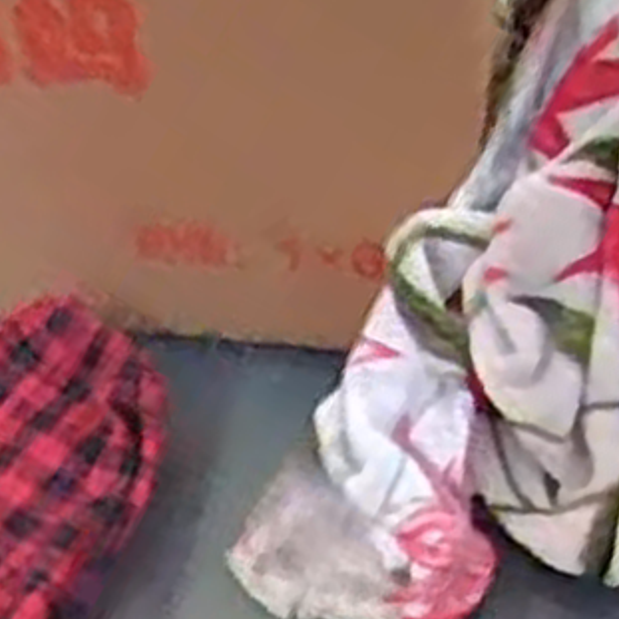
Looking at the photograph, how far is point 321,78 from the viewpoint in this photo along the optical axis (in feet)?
2.245

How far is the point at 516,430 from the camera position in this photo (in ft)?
2.008

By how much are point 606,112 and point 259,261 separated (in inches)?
6.31

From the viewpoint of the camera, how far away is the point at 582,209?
603mm

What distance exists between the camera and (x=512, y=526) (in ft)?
2.058

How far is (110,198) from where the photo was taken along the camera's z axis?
2.189ft

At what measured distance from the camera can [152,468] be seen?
626 mm

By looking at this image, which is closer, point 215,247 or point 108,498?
point 108,498

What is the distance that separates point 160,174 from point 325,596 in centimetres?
19.0

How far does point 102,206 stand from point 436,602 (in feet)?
0.725

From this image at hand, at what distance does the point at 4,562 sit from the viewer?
2.006ft

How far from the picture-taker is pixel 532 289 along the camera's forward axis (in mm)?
606

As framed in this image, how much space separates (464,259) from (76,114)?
0.538 feet

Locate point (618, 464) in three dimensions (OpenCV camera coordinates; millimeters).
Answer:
(121, 61, 603)

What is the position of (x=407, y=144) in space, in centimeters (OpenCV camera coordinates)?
(4.4, -7.5, 71.1)

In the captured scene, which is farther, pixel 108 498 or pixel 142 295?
pixel 142 295

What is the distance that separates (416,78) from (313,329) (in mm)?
120

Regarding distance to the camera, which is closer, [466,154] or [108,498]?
[108,498]

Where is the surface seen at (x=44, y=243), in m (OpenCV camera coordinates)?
(-0.114, -0.028, 0.693)

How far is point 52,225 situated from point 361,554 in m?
0.197

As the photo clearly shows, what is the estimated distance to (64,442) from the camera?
66.1 cm
